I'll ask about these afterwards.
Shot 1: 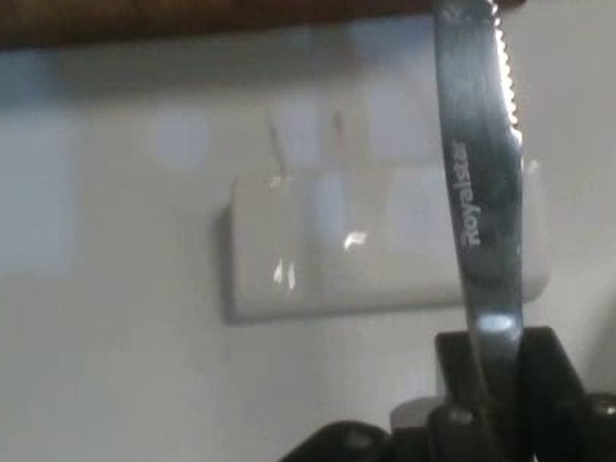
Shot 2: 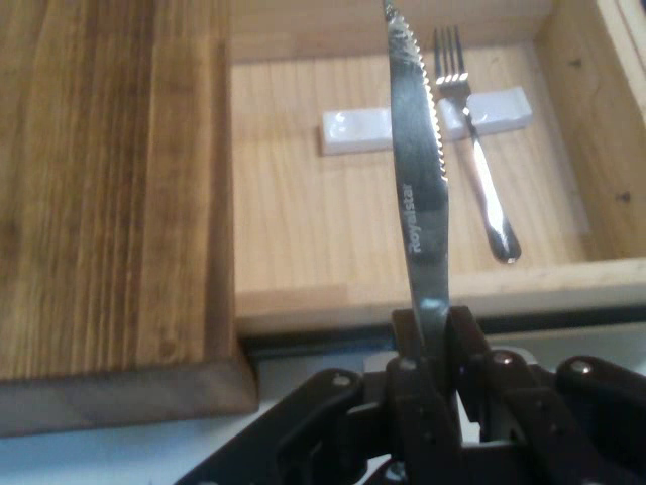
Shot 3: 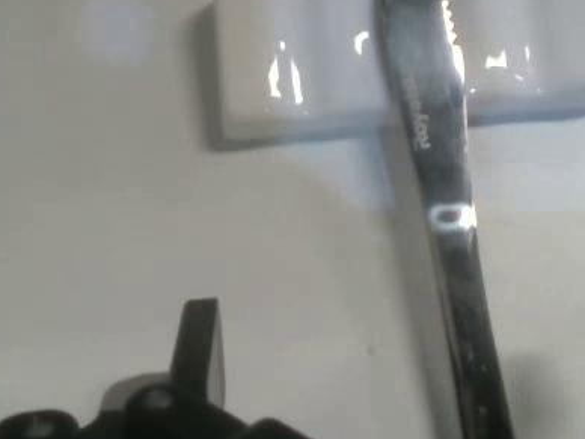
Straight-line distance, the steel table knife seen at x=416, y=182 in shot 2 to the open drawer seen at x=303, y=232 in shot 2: 31cm.
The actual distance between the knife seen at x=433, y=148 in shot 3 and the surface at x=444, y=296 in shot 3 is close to 4cm.
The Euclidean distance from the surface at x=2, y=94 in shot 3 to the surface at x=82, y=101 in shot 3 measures 2cm.
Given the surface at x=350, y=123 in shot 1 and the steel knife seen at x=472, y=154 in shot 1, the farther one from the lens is the surface at x=350, y=123 in shot 1.
